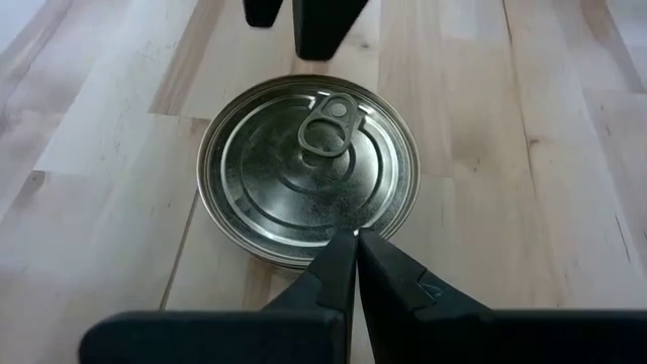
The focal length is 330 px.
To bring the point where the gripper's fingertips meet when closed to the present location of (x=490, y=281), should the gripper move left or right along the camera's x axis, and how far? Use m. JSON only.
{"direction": "right", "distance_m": 0.067}

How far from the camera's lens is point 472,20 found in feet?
0.767

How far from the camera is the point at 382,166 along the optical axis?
13.0 centimetres

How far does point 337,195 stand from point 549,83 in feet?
0.586

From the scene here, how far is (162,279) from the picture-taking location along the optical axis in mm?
146

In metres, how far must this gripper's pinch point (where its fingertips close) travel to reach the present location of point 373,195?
0.023

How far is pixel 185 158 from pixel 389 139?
0.354 feet

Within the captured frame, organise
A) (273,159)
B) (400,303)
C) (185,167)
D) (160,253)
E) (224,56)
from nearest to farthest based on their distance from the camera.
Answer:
1. (400,303)
2. (273,159)
3. (160,253)
4. (185,167)
5. (224,56)

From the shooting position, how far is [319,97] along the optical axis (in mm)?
141

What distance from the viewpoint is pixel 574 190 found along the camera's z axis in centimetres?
17.6

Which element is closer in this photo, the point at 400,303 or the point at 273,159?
the point at 400,303

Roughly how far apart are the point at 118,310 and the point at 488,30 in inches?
10.88

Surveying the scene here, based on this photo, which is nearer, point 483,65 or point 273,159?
point 273,159

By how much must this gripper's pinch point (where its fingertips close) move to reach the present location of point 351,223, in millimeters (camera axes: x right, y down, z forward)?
(-1, -5, 10)

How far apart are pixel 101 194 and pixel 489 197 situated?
7.80 inches

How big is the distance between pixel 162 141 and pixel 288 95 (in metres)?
0.083

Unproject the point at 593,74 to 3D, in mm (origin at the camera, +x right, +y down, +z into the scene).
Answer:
(178, -74, 216)

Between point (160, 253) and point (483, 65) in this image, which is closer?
point (160, 253)

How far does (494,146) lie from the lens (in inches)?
7.33

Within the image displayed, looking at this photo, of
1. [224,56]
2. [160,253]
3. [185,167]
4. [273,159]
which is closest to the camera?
[273,159]

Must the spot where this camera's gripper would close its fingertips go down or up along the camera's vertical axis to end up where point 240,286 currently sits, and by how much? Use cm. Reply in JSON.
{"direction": "down", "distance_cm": 2.6}

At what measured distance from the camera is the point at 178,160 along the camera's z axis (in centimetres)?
17.3

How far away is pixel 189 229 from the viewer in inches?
6.16

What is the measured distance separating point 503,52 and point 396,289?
0.219m

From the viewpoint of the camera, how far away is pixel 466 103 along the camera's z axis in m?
0.199

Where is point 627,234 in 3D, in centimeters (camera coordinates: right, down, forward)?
(15.4, 2.5, 16.5)

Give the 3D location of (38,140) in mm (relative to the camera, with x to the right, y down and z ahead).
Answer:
(-154, -24, 173)
